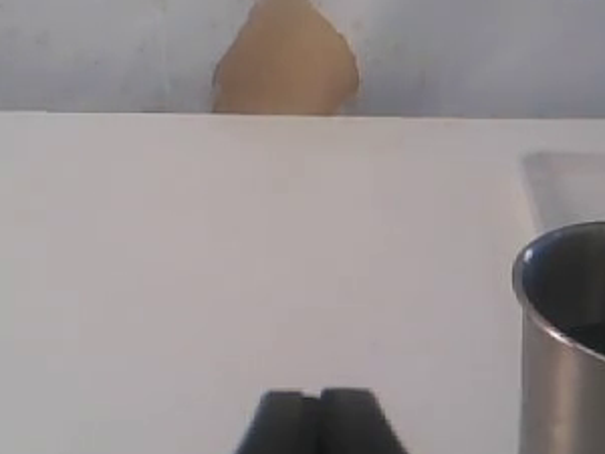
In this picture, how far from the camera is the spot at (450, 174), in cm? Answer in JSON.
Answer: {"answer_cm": 65.3}
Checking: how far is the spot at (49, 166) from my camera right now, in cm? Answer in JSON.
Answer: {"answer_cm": 64.8}
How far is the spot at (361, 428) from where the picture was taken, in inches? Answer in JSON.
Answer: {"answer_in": 4.1}
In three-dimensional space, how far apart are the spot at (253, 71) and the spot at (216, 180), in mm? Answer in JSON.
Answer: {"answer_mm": 160}
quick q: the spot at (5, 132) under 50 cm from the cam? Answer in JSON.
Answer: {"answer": false}
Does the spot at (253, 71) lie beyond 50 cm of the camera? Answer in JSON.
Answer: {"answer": true}
